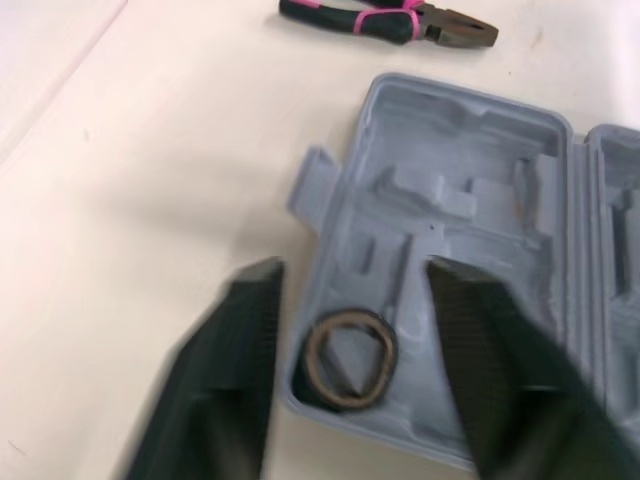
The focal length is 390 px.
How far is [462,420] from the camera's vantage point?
0.076m

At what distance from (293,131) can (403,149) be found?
6.6 centimetres

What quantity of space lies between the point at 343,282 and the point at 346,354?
0.109ft

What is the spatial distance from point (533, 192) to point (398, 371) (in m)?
0.122

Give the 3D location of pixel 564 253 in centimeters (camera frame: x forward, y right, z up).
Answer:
(19.2, 12.0, -0.7)

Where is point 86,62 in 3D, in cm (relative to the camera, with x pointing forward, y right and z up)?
(25.8, -15.2, 11.6)

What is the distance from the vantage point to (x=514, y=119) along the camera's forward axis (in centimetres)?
23.1

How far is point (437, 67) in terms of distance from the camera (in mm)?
270

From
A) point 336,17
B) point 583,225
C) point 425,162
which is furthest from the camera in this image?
point 336,17

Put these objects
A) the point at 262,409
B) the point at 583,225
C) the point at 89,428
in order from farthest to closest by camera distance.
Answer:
the point at 583,225 → the point at 89,428 → the point at 262,409

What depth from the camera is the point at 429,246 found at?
0.632 ft

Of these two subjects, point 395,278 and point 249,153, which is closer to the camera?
point 395,278

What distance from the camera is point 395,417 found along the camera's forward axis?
15.5cm

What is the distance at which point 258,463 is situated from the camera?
0.068 metres

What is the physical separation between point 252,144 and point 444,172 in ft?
0.364

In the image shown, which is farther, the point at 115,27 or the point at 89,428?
the point at 115,27

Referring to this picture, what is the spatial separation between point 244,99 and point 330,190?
9.8 cm

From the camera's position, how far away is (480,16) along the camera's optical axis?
11.79 inches

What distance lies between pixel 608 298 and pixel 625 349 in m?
0.024

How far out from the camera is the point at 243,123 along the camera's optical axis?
238 millimetres

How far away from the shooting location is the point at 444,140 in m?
0.234

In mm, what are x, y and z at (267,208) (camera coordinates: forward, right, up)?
(211, -27, 16)

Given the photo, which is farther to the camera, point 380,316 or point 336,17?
point 336,17
